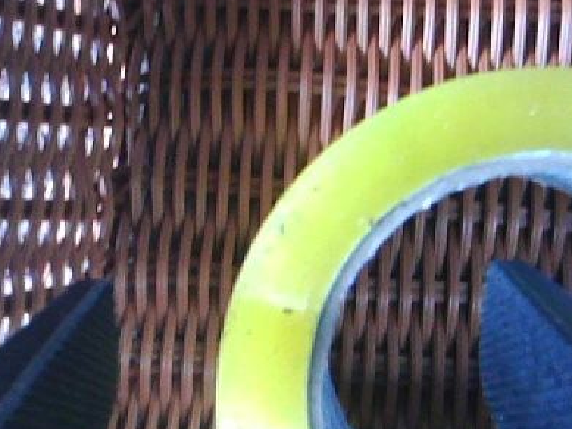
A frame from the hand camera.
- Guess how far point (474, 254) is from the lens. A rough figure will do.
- about 18 cm
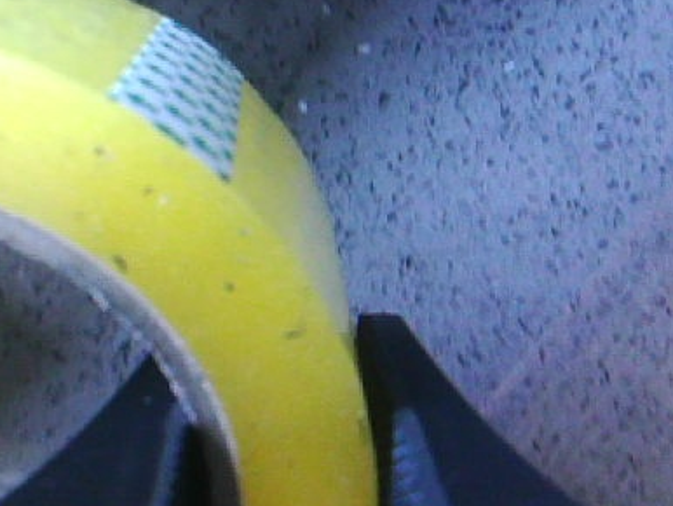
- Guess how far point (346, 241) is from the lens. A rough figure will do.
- about 20 cm
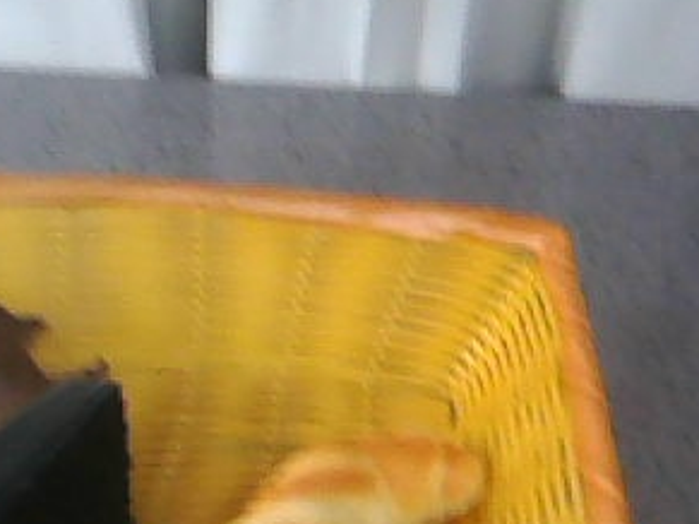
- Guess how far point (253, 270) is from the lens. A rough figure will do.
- about 43 cm
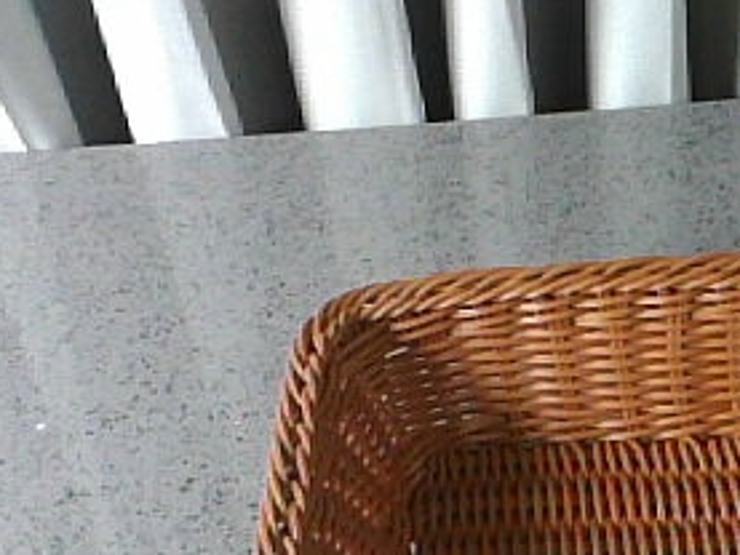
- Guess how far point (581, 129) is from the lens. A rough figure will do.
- about 66 cm
